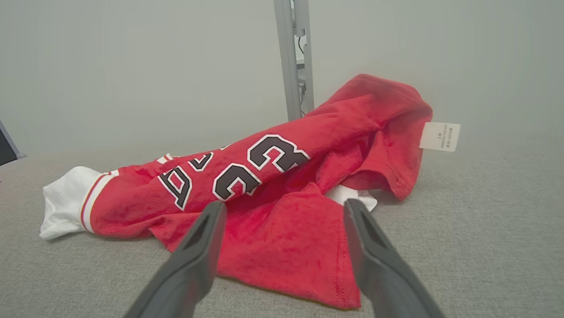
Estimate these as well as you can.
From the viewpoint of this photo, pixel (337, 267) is 8.0 inches away.
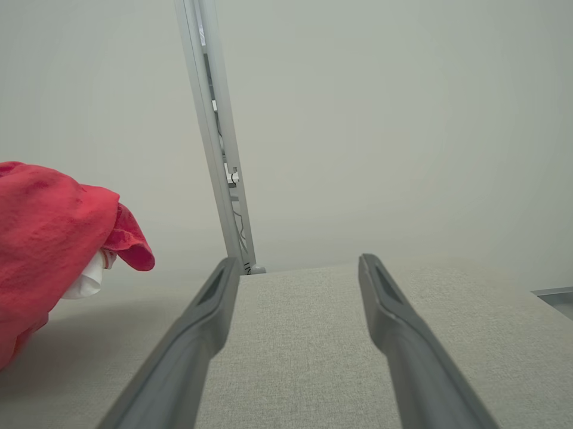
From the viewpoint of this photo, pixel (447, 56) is 24.0 inches away.
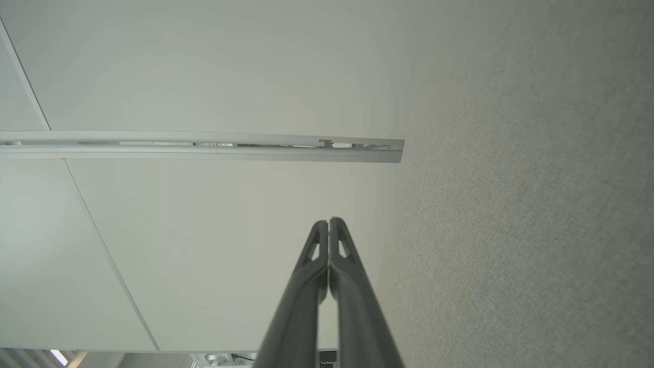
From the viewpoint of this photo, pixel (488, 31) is 8.6 inches away.
